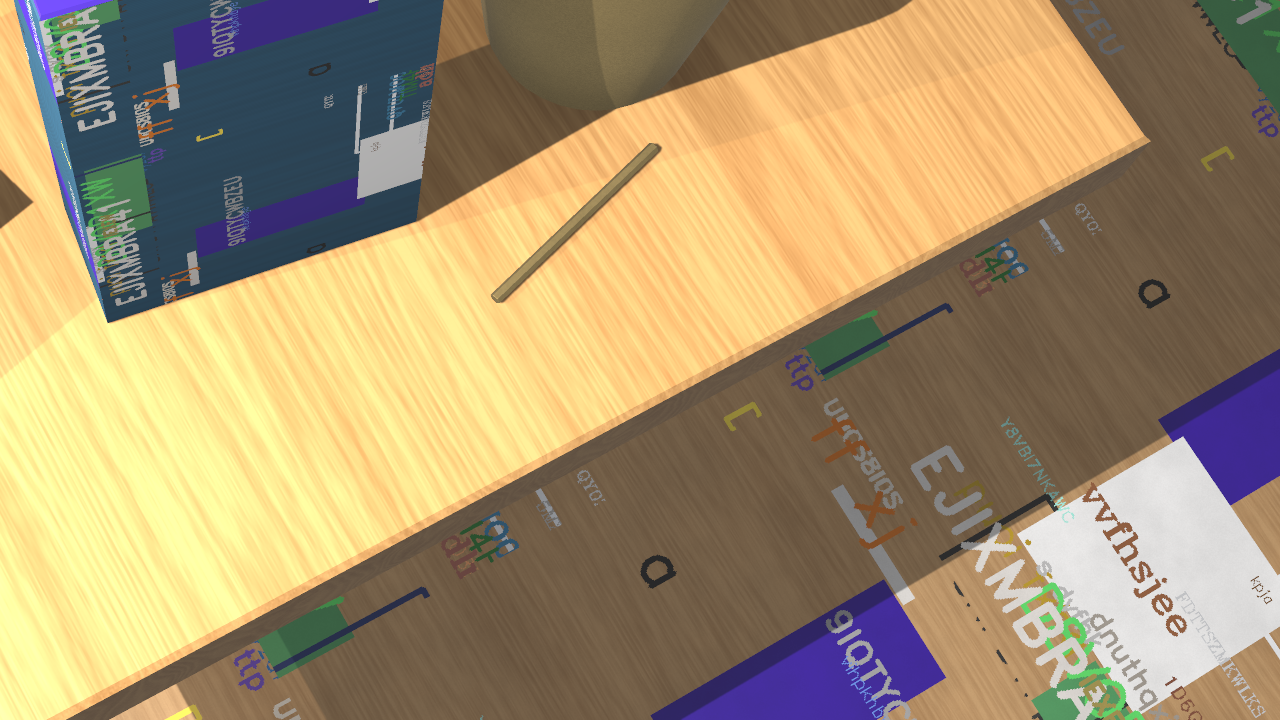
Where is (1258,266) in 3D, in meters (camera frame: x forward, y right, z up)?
(1.365, 0.388, 0.059)

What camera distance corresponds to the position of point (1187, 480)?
4.288 ft

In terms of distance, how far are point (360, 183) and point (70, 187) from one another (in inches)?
3.08

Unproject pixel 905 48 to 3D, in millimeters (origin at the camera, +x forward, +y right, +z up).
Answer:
(668, 81, 96)

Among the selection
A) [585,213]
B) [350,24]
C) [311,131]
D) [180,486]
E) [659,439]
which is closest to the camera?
[350,24]

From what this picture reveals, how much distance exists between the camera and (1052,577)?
1.273m

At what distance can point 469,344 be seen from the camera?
0.614 m

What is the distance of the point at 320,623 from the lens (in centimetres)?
120.1

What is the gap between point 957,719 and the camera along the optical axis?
123.5 centimetres

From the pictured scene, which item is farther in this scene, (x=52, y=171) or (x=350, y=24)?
(x=52, y=171)

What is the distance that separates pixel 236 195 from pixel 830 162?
0.186 metres

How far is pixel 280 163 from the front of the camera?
55.0cm

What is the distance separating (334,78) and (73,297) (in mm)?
128

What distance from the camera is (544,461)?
60.7cm

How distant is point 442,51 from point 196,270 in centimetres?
10.6

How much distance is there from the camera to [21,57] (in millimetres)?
624

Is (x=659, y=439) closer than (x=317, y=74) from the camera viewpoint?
No

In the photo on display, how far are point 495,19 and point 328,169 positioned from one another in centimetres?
8.1

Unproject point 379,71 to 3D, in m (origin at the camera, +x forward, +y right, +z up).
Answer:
(0.525, -0.063, 0.070)

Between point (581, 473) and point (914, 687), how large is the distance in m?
0.226

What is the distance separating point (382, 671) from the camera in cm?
119.7

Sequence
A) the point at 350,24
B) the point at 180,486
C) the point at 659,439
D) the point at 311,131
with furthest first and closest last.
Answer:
the point at 659,439, the point at 180,486, the point at 311,131, the point at 350,24

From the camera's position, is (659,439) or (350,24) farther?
(659,439)
